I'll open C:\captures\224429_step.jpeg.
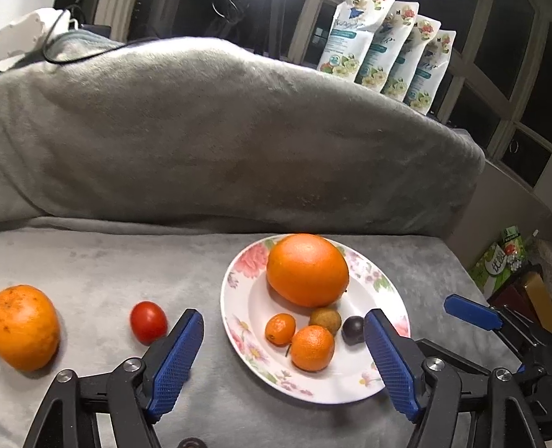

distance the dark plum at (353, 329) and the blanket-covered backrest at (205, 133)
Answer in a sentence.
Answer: Taking depth into account, the dark plum at (353, 329) and the blanket-covered backrest at (205, 133) are 223 millimetres apart.
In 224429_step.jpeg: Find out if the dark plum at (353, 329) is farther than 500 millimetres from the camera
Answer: No
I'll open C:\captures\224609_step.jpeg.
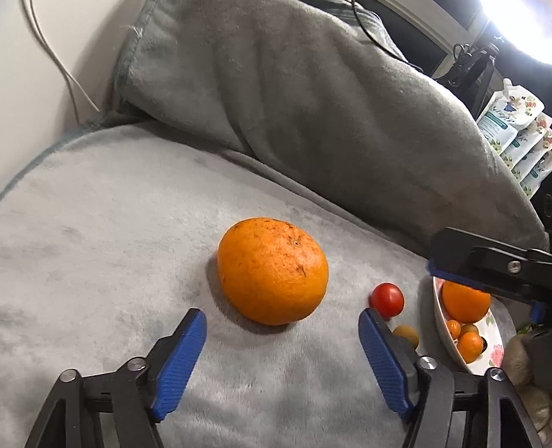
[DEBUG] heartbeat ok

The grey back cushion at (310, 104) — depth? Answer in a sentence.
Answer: From the viewpoint of this photo, the grey back cushion at (310, 104) is 237 millimetres away.
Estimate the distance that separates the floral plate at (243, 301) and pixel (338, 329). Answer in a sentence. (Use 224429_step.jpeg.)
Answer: distance from the floral plate at (243, 301) to pixel (338, 329) is roughly 87 millimetres
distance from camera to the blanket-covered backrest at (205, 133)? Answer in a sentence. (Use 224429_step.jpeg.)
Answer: Along the camera's viewing axis, the blanket-covered backrest at (205, 133) is 221 millimetres out.
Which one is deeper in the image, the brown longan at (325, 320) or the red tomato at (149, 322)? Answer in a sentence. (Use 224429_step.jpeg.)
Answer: For the red tomato at (149, 322) versus the brown longan at (325, 320), the deeper object is the brown longan.
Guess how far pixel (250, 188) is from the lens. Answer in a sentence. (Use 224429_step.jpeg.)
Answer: In camera coordinates, pixel (250, 188) has a depth of 273 millimetres.
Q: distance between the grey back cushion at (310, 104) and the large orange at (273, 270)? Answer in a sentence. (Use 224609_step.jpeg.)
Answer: Measured in 3D, the distance from the grey back cushion at (310, 104) to the large orange at (273, 270) is 180 millimetres.
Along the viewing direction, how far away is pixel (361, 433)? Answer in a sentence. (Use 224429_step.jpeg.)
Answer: Pixel (361, 433) lies at roughly 145 millimetres from the camera.
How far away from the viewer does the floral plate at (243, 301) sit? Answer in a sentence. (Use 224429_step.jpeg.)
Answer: Judging by eye, the floral plate at (243, 301) is 210 millimetres from the camera.
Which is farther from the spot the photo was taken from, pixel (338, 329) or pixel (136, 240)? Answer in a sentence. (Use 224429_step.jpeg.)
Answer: Ranking pixel (338, 329) and pixel (136, 240) by depth, the farther comes out as pixel (136, 240).
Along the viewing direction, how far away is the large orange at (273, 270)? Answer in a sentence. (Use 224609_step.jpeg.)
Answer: Along the camera's viewing axis, the large orange at (273, 270) is 136 millimetres out.
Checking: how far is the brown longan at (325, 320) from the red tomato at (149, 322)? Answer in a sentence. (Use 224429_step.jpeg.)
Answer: Going straight from the brown longan at (325, 320) to the red tomato at (149, 322) covers 144 millimetres.
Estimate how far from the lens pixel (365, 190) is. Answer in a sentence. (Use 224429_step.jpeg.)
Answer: Measured from the camera, pixel (365, 190) is 330 millimetres away.
